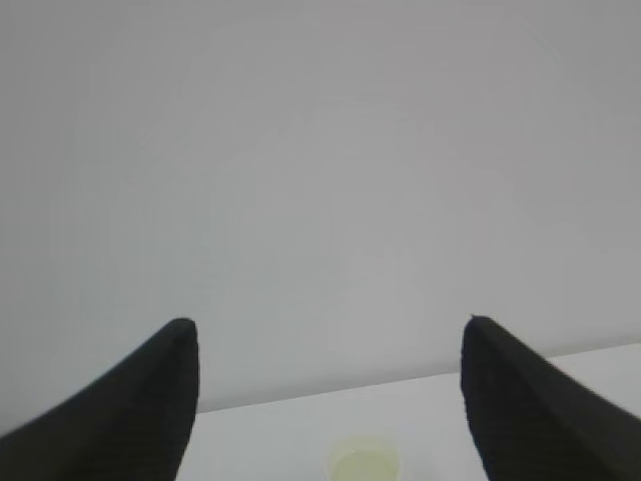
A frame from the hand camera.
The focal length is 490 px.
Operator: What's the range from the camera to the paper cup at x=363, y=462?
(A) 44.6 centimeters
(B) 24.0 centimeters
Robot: (A)
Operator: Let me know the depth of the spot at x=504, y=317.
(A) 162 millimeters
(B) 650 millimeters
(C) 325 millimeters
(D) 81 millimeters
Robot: (B)
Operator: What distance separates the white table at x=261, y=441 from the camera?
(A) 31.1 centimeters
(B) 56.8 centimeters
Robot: (B)
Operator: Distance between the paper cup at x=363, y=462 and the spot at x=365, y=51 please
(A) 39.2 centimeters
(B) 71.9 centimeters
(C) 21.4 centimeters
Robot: (A)
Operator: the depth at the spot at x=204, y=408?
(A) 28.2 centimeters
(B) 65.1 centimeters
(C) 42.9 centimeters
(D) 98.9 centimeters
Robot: (B)
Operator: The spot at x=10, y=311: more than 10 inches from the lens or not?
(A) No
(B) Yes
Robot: (B)
